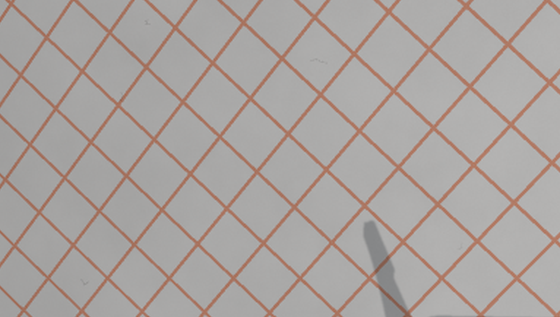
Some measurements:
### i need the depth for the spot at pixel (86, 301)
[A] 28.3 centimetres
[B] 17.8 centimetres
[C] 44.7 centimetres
C

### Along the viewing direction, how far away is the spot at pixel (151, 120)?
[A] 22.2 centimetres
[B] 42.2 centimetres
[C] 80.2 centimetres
B

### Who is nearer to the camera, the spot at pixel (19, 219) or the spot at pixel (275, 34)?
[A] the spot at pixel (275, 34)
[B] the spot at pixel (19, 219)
A

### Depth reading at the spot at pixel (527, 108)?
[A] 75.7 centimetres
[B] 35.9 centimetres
B

